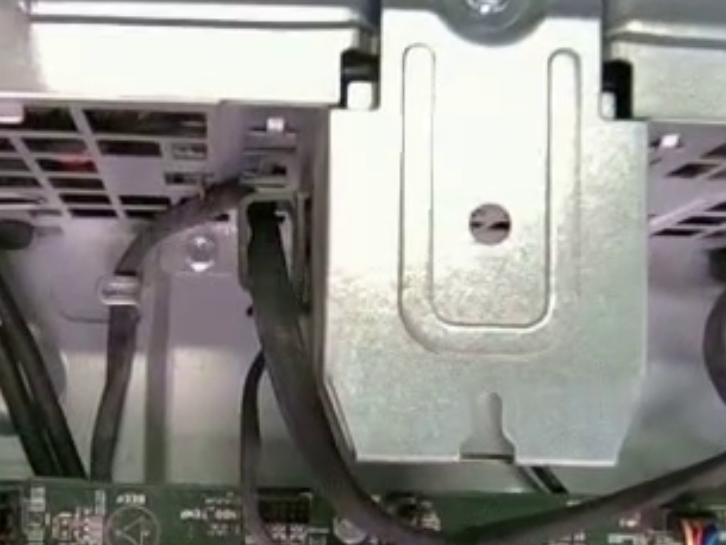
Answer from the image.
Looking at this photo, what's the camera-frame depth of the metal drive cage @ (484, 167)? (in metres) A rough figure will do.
Somewhere near 0.15 meters.

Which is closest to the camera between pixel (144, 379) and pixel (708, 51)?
Pretty sure it's pixel (708, 51).

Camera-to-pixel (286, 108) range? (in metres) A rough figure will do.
0.15 meters or so.

